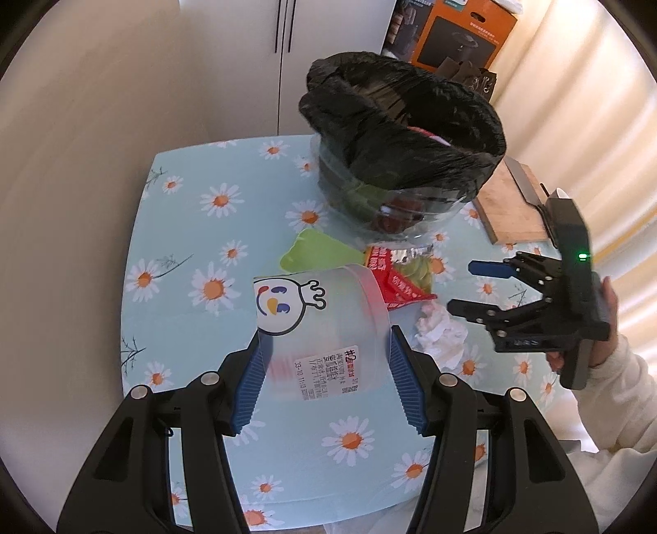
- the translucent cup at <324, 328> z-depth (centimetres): 10.9
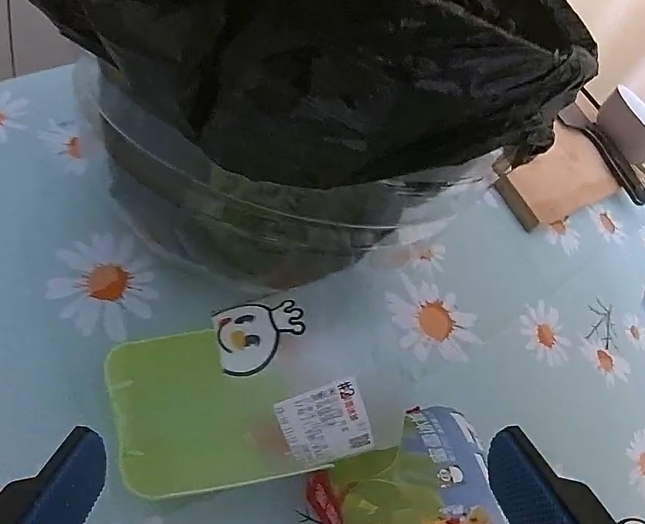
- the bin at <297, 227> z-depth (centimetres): 18.3
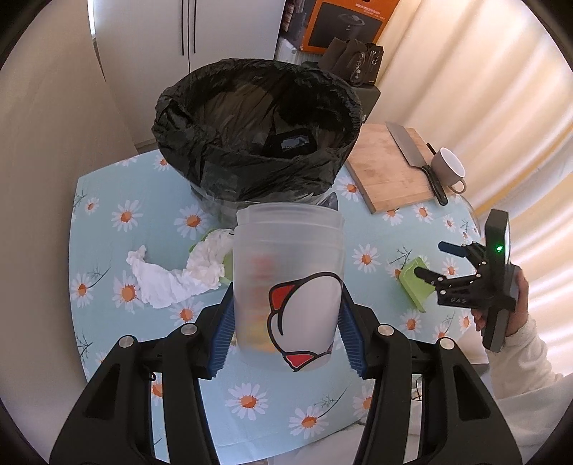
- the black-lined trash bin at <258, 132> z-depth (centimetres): 39.8
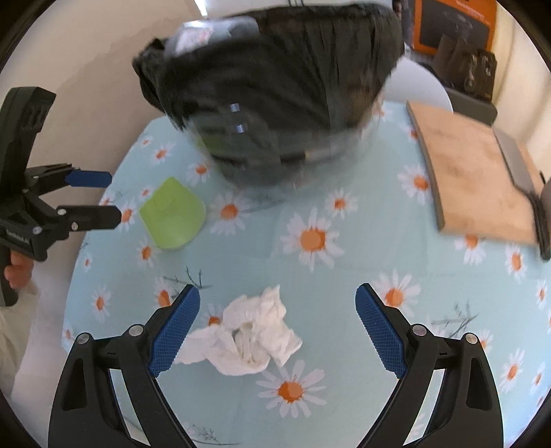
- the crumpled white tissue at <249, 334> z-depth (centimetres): 15.6
